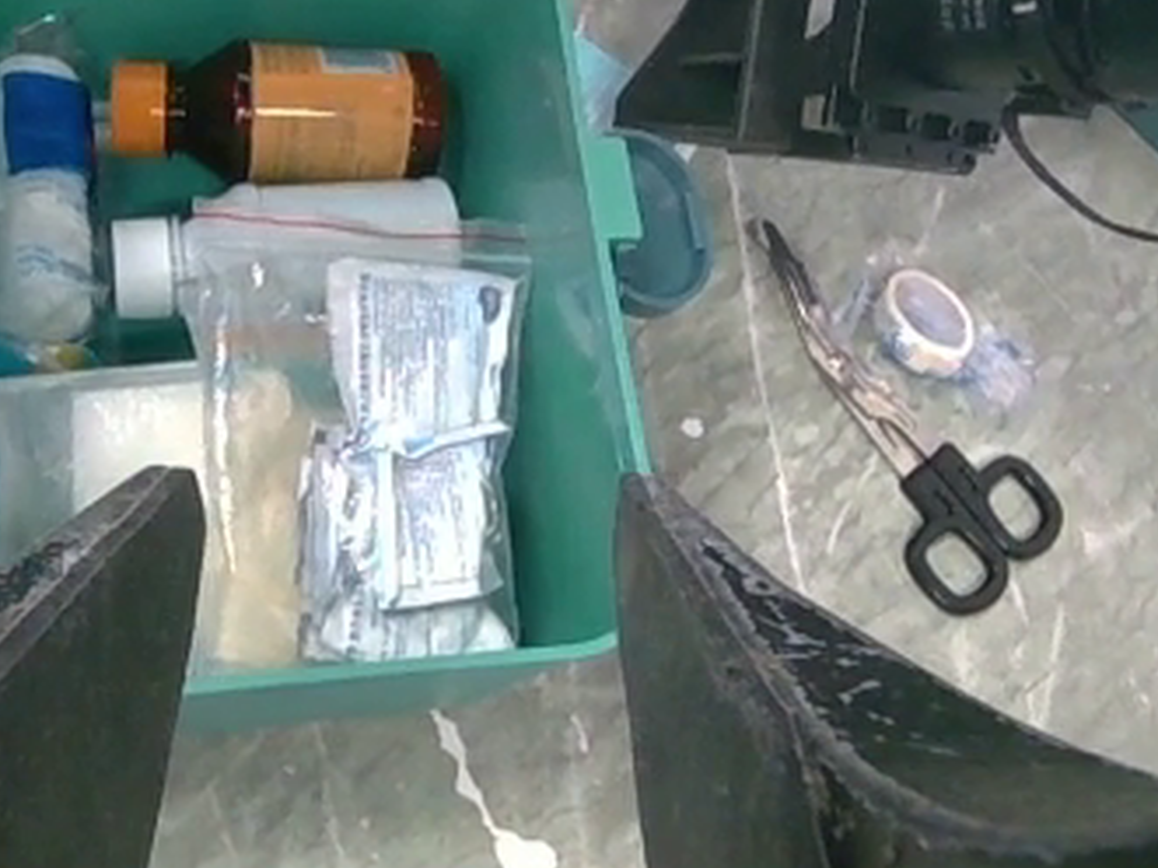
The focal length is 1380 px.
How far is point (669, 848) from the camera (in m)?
0.105
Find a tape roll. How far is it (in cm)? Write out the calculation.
Position in the image: (925, 323)
Opposite edges: (880, 298), (970, 353)
Size in the image = √((970 − 880)² + (353 − 298)²) = 105 px
Actual size ≈ 3.4 cm
Depth = focal length × actual size / size in the image = 1380 × 3.4 / 105 = 44.7 cm
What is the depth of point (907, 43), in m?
0.368
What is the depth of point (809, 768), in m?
0.073
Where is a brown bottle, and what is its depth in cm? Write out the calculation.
Position in the image: (264, 113)
Opposite edges: (114, 102), (445, 125)
Size in the image = √((445 − 114)² + (125 − 102)²) = 332 px
Actual size ≈ 9.9 cm
Depth = focal length × actual size / size in the image = 1380 × 9.9 / 332 = 41.2 cm
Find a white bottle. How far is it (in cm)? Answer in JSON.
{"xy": [155, 246], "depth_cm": 38.8}
